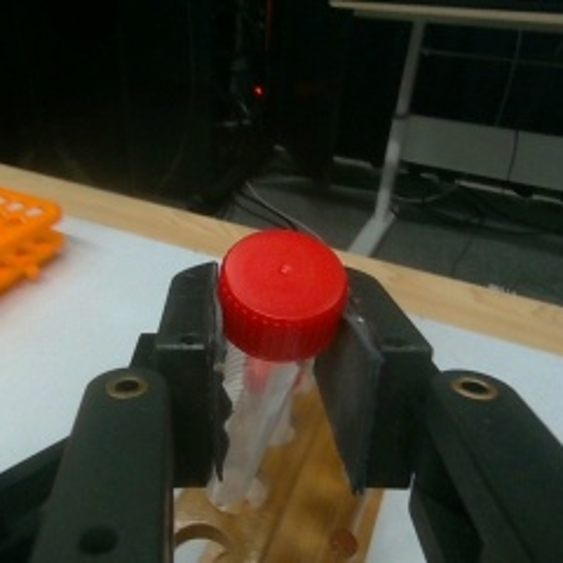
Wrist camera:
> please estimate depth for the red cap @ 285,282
8.7 centimeters
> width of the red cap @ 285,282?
2.1 centimeters
